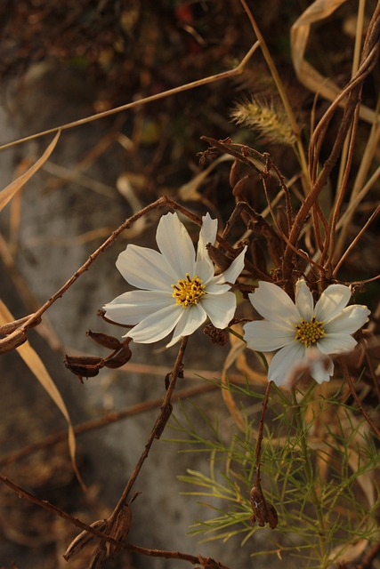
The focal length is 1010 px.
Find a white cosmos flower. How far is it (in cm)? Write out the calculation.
Location: (173, 284)
Endpoints: (124, 336), (245, 249)
Span in pixels = sqrt((245 - 124)^2 + (336 - 249)^2) = 149 px
Actual span ≈ 6.8 cm
Distance from the camera = focal length * actual span / span in pixels = 1010 * 6.8 / 149 = 46.1 cm
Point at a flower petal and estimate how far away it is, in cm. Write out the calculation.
Location: (137, 306)
Endpoints: (105, 315), (172, 297)
Span in pixels = sqrt((172 - 105)^2 + (315 - 297)^2) = 69 px
Actual span ≈ 3.1 cm
Distance from the camera = focal length * actual span / span in pixels = 1010 * 3.1 / 69 = 45.4 cm
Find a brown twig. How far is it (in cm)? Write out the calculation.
Location: (154, 430)
Endpoints: (111, 524), (186, 336)
Span in pixels = sqrt((186 - 111)^2 + (524 - 336)^2) = 202 px
Actual span ≈ 9.0 cm
Distance from the camera = focal length * actual span / span in pixels = 1010 * 9.0 / 202 = 45.0 cm
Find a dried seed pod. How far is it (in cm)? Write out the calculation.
Location: (262, 509)
Endpoints: (252, 486), (272, 529)
Span in pixels = sqrt((272 - 252)^2 + (529 - 486)^2) = 47 px
Actual span ≈ 2.1 cm
Distance from the camera = focal length * actual span / span in pixels = 1010 * 2.1 / 47 = 45.1 cm
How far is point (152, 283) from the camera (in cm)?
46.4
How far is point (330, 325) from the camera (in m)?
0.434
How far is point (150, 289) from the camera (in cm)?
46.4
